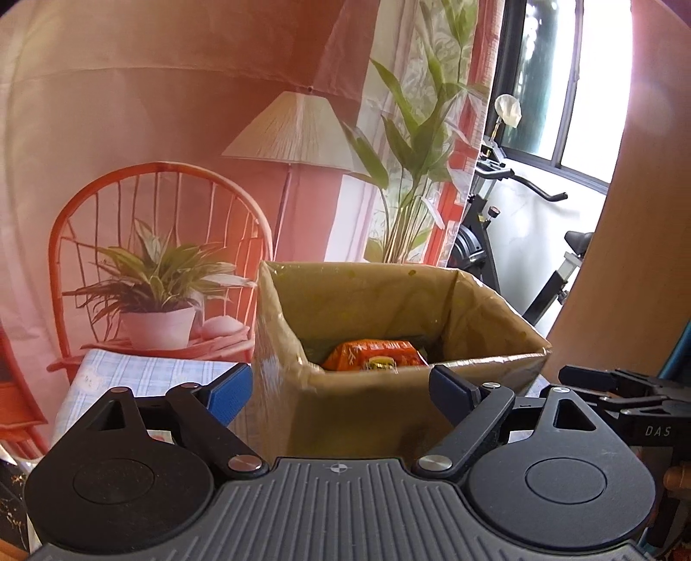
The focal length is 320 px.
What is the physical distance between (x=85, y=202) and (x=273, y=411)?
396 mm

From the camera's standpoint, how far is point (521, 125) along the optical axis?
1.510 metres

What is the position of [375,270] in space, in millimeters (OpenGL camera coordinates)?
(48, 28, -416)

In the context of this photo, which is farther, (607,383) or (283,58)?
(283,58)

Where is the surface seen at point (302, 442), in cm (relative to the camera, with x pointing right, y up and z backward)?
(-2.9, -12.0, -23.7)

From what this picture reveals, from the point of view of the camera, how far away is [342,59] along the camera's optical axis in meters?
0.437

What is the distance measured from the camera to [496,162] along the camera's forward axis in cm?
128.4

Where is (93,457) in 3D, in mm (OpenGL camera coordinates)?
(-56, -38, -50)

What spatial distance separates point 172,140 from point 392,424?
0.451m

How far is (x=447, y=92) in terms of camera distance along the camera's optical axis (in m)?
0.573

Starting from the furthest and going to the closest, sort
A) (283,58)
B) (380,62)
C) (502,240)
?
1. (502,240)
2. (380,62)
3. (283,58)

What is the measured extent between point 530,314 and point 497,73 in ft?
5.087

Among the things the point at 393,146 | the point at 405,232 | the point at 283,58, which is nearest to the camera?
the point at 283,58

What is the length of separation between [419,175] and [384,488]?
2.238 feet

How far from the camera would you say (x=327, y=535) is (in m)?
0.041

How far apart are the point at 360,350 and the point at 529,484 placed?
295 millimetres

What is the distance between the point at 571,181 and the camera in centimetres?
109.6

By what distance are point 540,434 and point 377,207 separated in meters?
0.615

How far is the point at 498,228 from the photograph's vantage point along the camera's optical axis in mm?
1569

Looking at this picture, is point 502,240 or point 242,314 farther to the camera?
point 502,240

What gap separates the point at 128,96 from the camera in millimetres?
310

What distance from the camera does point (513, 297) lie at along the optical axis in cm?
145.0

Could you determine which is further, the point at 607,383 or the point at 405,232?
the point at 405,232
